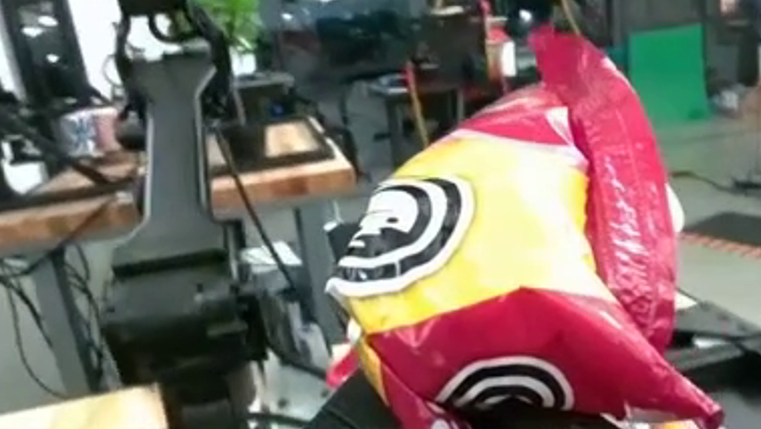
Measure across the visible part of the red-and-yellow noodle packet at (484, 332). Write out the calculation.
True size ≈ 4.3 cm
Edge pixels: (369, 377), (676, 260)
Size in pixels = √((676 − 369)² + (377 − 260)²) = 329 px
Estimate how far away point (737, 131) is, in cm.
416.8
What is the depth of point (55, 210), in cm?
144.6
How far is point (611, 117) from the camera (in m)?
0.096
